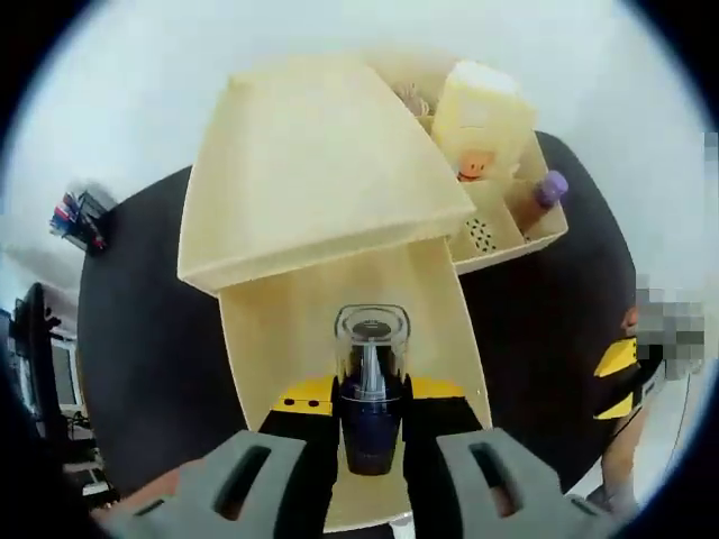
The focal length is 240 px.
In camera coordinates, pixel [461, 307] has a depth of 12.2 centimeters.
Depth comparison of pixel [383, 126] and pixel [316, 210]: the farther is pixel [383, 126].
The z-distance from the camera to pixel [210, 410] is 17.9 centimeters.
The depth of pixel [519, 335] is 22.6 centimeters.
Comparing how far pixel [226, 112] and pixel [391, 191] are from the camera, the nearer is pixel [391, 191].
